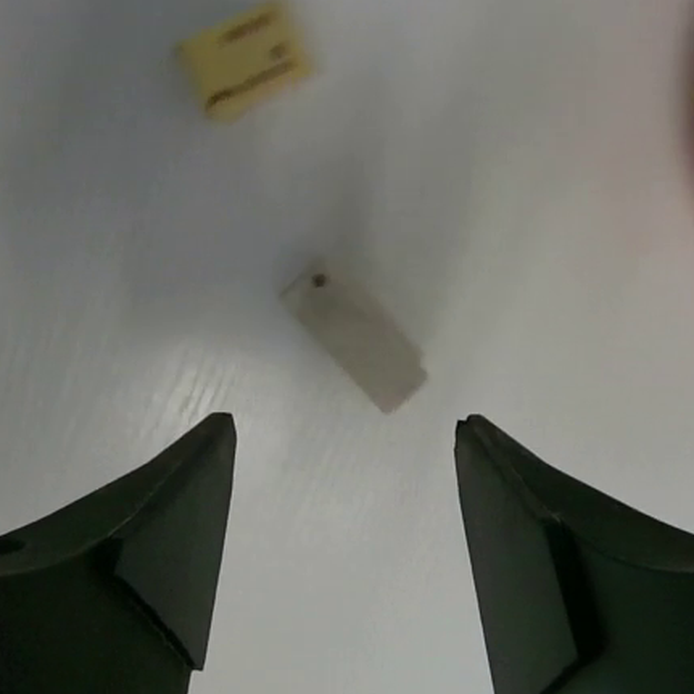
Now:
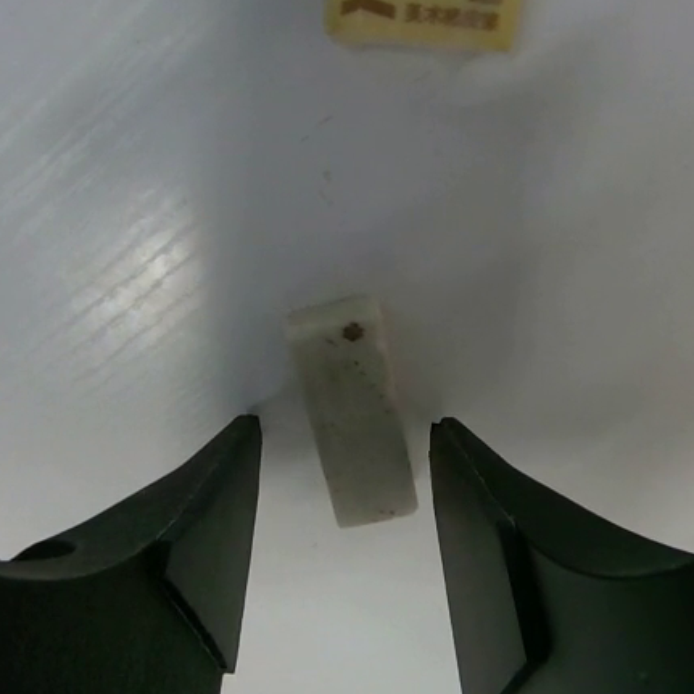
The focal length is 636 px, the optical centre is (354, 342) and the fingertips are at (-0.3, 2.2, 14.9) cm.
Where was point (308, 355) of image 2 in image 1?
[301, 310]
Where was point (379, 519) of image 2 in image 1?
[407, 394]
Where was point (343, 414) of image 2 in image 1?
[346, 334]
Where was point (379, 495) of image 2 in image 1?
[400, 377]
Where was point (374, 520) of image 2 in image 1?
[403, 397]
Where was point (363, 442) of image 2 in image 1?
[369, 346]
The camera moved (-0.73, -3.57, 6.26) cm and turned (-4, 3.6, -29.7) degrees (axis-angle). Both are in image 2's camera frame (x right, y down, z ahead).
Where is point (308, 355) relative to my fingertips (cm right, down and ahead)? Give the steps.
Match in image 1: (301, 310)
Lens distortion: small
With the camera's turn undone = (301, 310) rotated by (4, -3.6, 29.7) degrees = (296, 234)
Parallax in y = 234 - 355 = -121 px
Pixels from centre = 234 - 342 = -108 px
Depth = (focal length * move down - pixels from centre * move ahead) / parallax = (636 * (-3.57) - (-108) * 6.26) / (-121) = (-2270.52 - (-676.08)) / (-121) = -1594.44 / (-121) = 13.2 cm
Right of the camera = (x - centre x) * depth / focal length = (308 - 354) * 13.2 / 636 = -1.0 cm
Down from the camera = (y - centre y) * depth / focal length = (355 - 342) * 13.2 / 636 = 0.3 cm
From the fingertips = (right, down, depth) - fingertips = (-1.0, 0.3, 13.2) - (-0.3, 2.2, 14.9) = (-0.7, -1.9, -1.7) cm
Between the fingers? no
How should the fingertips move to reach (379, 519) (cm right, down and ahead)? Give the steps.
Match in image 1: (407, 394)
Lens distortion: small
With the camera's turn undone = (407, 394) rotated by (4, -3.6, 29.7) degrees = (347, 361)
Parallax in y = 361 - 519 = -158 px
Pixels from centre = 361 - 342 = 19 px
Depth = (focal length * move down - pixels from centre * move ahead) / parallax = (636 * (-3.57) - 19 * 6.26) / (-158) = (-2270.52 - 118.94) / (-158) = -2389.46 / (-158) = 15.1 cm
Right of the camera = (x - centre x) * depth / focal length = (379 - 354) * 15.1 / 636 = 0.6 cm
Down from the camera = (y - centre y) * depth / focal length = (519 - 342) * 15.1 / 636 = 4.2 cm
From the fingertips = (right, down, depth) - fingertips = (0.6, 4.2, 15.1) - (-0.3, 2.2, 14.9) = (0.9, 2.0, 0.2) cm
Between the fingers? maybe
